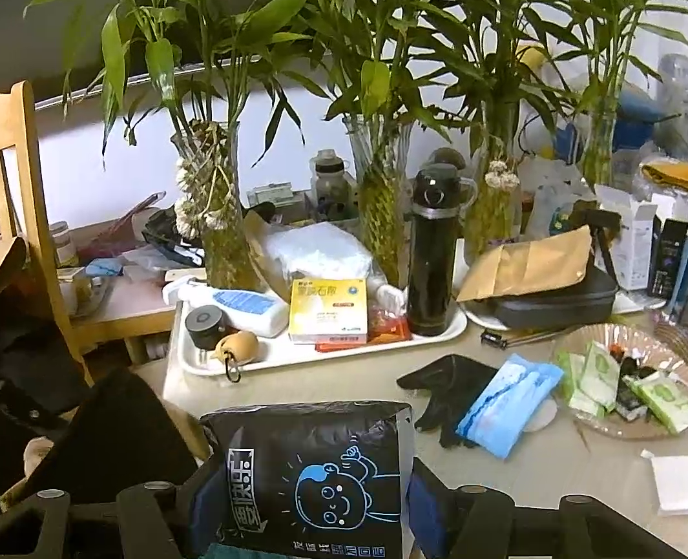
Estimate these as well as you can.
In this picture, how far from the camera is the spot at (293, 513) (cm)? 11.2
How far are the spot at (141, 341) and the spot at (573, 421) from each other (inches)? 34.7
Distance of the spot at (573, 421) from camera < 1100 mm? Yes.
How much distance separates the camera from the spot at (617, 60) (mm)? 734
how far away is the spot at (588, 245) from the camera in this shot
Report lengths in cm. 62.6
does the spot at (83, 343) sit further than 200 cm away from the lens No.
